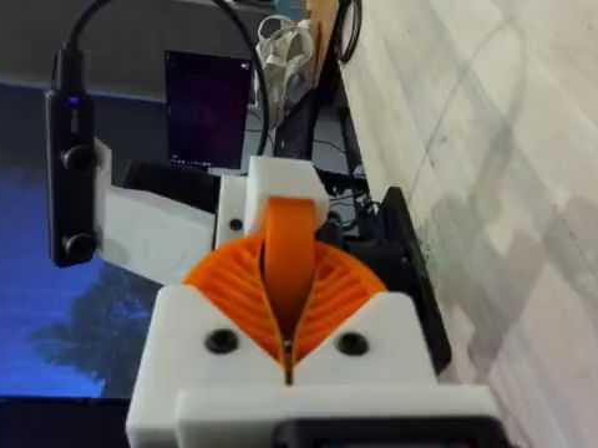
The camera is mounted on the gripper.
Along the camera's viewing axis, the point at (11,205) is 95 in out.
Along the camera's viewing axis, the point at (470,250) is 14 in out.
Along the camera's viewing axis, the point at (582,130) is 10 in out.
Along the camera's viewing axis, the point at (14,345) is 80 in out.
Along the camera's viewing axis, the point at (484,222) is 14 in out.
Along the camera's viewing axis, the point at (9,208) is 94 in out.
